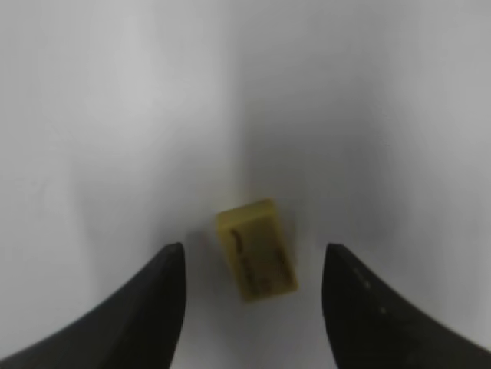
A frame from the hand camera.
Operator: What is the maximum extent of the eraser?
(A) 1.7 cm (B) 3.3 cm
Robot: (B)
Operator: Quick check: width of the eraser?
(A) 8.0 cm (B) 2.2 cm (C) 4.2 cm (D) 1.1 cm
Robot: (B)
